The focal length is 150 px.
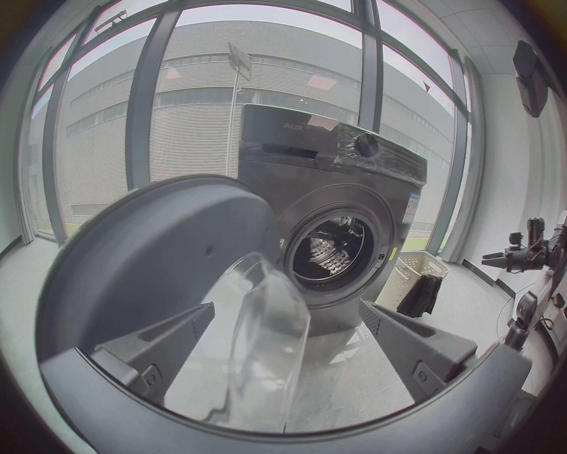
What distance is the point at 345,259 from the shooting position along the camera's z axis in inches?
23.16

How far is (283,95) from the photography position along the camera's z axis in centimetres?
76.5

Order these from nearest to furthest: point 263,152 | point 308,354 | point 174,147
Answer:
point 263,152 → point 308,354 → point 174,147

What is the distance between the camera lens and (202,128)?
30.07 inches

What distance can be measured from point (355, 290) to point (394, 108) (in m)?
1.288

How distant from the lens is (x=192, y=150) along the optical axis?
2.628ft

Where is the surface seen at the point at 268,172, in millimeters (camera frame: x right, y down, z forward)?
(-31, -119, 324)

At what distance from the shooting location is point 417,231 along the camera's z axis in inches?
55.99

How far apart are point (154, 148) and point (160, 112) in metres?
0.238

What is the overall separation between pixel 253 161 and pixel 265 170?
32 millimetres

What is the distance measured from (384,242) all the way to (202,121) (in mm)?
1122

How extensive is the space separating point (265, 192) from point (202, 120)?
2.717 ft

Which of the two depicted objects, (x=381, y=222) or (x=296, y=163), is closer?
(x=296, y=163)

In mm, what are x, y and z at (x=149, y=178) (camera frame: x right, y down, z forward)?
(-881, -317, 791)

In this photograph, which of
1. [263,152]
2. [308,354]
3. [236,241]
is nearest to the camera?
[236,241]

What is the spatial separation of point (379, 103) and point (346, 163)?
0.893 meters

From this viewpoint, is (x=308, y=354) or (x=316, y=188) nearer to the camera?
(x=316, y=188)

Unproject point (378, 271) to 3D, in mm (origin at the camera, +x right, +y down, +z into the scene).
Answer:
(370, 171, 522)

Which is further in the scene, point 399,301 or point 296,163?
point 399,301

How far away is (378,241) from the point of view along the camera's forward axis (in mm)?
467

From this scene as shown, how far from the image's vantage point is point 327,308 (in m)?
0.541

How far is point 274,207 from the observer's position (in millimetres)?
360

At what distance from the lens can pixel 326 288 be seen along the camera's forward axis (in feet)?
1.763
